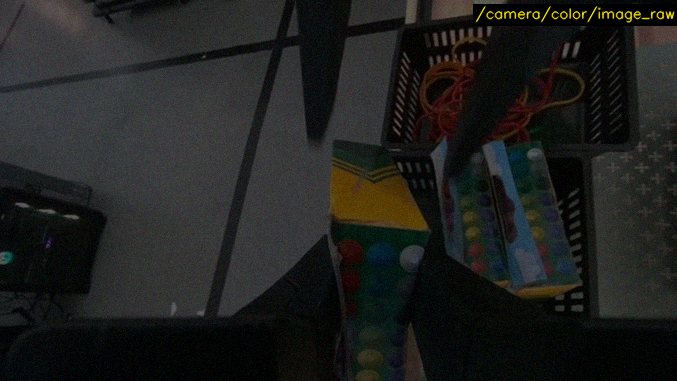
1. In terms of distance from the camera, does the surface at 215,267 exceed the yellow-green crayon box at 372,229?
Yes
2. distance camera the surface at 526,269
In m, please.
0.15
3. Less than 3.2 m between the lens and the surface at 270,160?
Yes
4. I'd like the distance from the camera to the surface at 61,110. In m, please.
2.69
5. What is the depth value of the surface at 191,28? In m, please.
2.34
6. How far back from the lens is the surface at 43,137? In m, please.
2.67
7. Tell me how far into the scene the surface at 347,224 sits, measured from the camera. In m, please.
0.09
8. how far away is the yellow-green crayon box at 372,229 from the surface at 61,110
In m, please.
3.50
